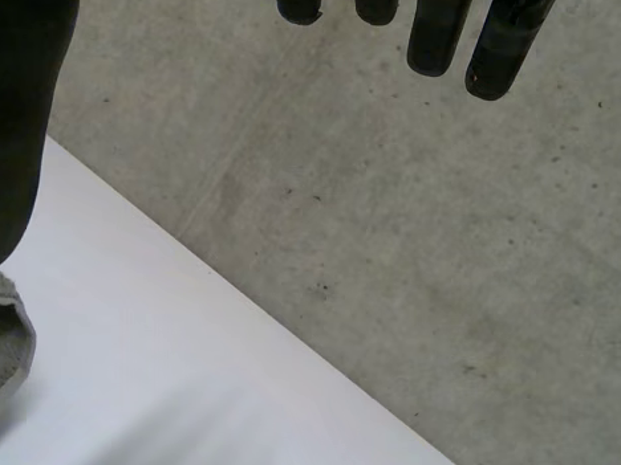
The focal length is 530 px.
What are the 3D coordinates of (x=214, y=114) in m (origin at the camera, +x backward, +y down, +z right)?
(-0.713, -0.164, -0.134)

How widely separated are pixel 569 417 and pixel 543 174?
0.288 metres

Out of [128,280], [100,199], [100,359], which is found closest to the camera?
[100,359]

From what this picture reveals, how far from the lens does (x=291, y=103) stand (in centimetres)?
68.6

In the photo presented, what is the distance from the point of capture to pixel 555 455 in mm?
650

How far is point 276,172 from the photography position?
700 mm

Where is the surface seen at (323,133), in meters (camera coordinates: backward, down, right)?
(-0.680, -0.130, 0.016)

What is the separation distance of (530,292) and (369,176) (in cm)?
23.5

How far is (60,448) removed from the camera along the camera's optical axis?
1.058 feet

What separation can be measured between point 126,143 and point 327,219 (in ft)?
1.043

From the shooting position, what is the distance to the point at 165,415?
1.348ft

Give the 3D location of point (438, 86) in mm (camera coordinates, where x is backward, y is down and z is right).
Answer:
(-642, -179, 156)

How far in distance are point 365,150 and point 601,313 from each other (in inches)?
13.08

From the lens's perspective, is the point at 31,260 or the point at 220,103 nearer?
the point at 31,260

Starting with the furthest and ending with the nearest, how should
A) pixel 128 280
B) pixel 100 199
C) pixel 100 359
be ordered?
1. pixel 100 199
2. pixel 128 280
3. pixel 100 359

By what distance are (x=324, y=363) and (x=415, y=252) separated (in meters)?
0.186

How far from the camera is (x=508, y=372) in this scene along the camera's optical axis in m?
0.654

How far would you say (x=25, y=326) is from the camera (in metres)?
0.294

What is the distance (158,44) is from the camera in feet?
2.371

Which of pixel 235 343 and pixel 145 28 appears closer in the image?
pixel 235 343

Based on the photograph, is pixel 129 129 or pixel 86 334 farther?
pixel 129 129

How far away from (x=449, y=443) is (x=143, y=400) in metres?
0.426

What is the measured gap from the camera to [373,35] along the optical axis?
65.3 centimetres
